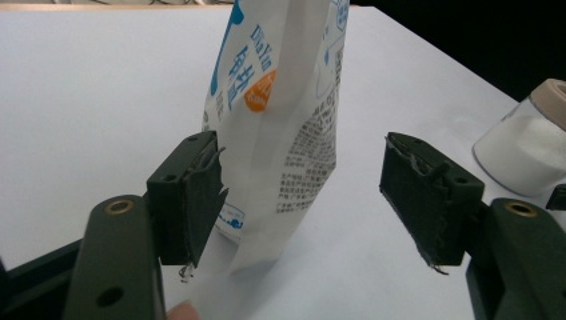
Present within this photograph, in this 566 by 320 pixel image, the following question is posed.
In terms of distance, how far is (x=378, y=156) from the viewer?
0.884 ft

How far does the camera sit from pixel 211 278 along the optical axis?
15.2cm

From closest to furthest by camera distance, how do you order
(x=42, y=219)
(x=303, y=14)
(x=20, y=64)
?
1. (x=303, y=14)
2. (x=42, y=219)
3. (x=20, y=64)

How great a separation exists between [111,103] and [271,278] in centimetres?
16.7

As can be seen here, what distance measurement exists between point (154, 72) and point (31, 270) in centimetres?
21.8

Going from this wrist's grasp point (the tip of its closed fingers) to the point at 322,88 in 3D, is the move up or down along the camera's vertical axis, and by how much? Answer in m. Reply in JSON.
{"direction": "up", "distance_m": 0.018}

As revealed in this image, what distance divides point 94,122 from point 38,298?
0.535 ft

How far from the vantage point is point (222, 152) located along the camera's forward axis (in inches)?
3.92

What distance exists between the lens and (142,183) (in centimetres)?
17.5

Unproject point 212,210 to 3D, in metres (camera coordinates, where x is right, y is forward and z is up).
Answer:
(-0.023, 0.094, -0.016)

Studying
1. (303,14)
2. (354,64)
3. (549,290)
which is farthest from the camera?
(354,64)

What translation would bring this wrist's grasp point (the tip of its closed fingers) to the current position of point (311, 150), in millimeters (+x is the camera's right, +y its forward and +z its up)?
(6, 3, -1)

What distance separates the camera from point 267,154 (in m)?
0.11

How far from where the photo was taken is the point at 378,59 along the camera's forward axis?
0.42m

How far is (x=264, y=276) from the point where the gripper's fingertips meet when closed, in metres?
0.09

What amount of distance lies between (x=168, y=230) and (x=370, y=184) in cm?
19.3

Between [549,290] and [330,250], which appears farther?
[330,250]

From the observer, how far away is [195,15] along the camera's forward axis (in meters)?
0.34

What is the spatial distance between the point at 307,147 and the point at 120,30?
0.866ft

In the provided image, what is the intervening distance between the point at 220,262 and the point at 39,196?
3.99 inches

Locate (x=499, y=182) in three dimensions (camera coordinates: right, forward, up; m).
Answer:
(0.228, 0.303, -0.023)

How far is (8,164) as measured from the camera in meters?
0.16

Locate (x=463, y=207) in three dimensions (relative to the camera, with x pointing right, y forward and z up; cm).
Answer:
(4.7, 7.4, -1.2)

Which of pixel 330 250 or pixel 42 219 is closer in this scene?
pixel 42 219

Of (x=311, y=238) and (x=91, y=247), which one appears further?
(x=311, y=238)

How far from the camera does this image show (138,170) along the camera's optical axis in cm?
18.1

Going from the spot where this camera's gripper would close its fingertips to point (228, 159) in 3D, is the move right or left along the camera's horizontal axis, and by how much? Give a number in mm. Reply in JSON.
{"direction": "left", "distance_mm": 23}
